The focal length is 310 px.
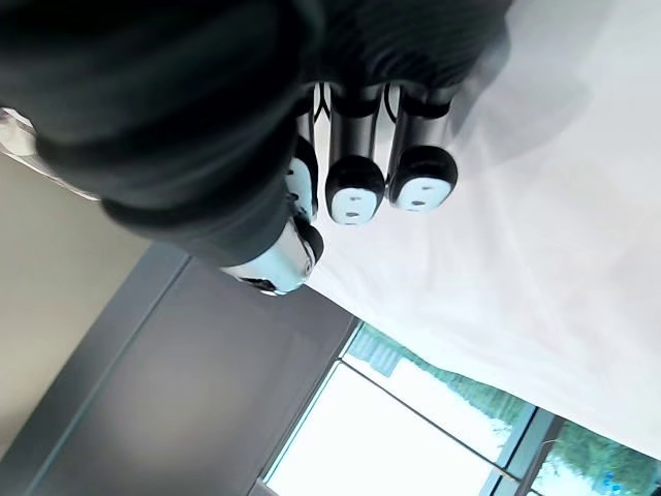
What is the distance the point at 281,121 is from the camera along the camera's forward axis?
61mm

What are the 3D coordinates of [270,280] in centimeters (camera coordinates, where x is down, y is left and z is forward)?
(0.7, 1.8, 10.7)

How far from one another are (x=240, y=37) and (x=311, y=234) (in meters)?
0.08

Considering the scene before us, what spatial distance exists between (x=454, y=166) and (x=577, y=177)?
0.183ft

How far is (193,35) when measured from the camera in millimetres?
41

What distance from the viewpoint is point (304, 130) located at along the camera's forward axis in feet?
0.33

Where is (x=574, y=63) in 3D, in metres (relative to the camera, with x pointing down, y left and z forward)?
(-0.056, -0.071, 0.087)

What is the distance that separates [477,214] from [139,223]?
157mm

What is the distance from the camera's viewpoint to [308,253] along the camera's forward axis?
4.48 inches

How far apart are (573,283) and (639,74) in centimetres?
11.8

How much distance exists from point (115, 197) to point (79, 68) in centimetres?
2.5

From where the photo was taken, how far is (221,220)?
6.5 centimetres

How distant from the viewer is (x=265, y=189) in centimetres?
6.6

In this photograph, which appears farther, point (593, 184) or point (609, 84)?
point (593, 184)

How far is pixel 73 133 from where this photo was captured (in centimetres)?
4.7

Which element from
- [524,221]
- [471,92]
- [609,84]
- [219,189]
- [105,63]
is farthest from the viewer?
[524,221]

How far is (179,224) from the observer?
6.3 cm

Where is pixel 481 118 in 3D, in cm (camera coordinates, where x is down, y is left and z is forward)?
(-5.4, -6.1, 11.9)

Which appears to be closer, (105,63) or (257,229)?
(105,63)

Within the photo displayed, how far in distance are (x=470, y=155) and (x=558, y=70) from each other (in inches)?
1.84

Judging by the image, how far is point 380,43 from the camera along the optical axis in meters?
0.06

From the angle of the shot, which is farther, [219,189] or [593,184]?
[593,184]

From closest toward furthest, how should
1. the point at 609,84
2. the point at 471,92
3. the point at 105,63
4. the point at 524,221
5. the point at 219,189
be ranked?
the point at 105,63 → the point at 219,189 → the point at 609,84 → the point at 471,92 → the point at 524,221
